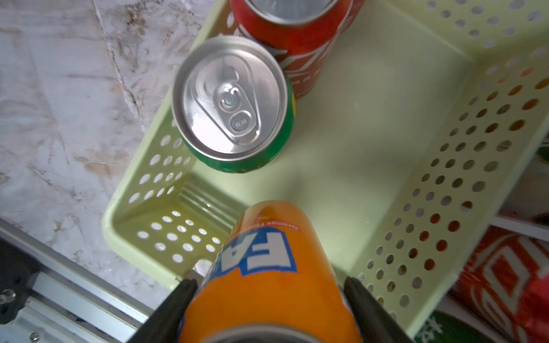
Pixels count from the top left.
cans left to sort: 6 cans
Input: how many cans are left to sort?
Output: 6 cans
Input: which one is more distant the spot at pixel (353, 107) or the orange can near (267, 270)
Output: The spot at pixel (353, 107).
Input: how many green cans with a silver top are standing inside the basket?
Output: one
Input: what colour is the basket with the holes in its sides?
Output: pale green
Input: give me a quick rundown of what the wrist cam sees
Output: The gripper is holding an orange can with blue and white lettering over a pale plastic basket with perforated sides. A green can and a red can are already in the basket. The basket sits on a marble-look surface, with a metal rail at the lower left and some red packaging at the right edge.
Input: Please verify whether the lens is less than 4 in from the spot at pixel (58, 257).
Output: No.
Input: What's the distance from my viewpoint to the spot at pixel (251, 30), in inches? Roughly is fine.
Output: Approx. 4 in.
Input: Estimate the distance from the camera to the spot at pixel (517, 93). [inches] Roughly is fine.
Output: Approx. 6 in.
